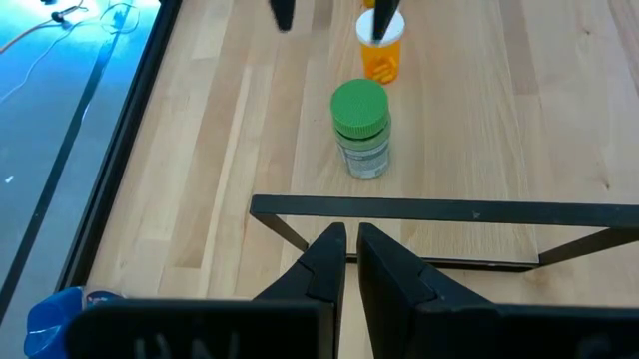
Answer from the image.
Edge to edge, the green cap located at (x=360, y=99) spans 0.04 m.
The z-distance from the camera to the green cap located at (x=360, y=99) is 0.24 m.
